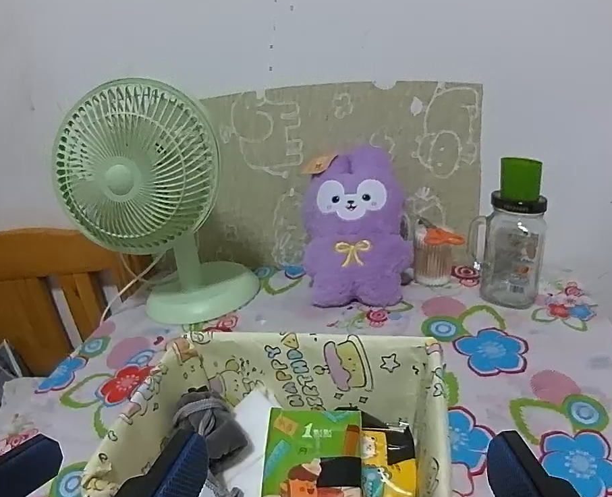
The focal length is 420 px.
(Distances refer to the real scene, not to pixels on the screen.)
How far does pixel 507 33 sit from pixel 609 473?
565 mm

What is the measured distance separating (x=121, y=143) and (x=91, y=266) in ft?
1.296

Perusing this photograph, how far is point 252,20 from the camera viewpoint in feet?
1.845

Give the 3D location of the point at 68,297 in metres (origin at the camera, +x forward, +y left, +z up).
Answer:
(0.779, 0.506, -0.080)

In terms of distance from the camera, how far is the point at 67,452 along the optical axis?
1.062 feet

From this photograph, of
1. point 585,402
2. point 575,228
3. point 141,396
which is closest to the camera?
point 141,396

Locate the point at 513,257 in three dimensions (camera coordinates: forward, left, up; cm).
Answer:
(46.5, -25.1, -0.4)

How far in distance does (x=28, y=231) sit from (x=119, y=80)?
1.703 feet

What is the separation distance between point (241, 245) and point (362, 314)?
27.2 centimetres

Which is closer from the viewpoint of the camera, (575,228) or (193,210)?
(193,210)

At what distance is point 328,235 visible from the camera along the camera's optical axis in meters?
0.533

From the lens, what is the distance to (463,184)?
58.9 centimetres

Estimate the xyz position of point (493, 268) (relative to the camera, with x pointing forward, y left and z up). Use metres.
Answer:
(0.485, -0.234, -0.020)

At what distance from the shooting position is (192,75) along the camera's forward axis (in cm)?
60.8

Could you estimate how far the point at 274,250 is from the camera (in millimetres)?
686

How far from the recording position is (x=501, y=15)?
1.604ft

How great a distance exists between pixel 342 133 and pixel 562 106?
336mm

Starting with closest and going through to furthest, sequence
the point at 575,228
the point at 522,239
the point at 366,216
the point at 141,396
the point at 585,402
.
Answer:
the point at 141,396, the point at 585,402, the point at 522,239, the point at 366,216, the point at 575,228

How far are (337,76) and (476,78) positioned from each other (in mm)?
199

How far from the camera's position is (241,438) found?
0.819 ft

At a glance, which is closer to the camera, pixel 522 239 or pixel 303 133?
pixel 522 239

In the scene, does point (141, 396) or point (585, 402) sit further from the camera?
point (585, 402)

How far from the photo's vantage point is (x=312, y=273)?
0.545 meters
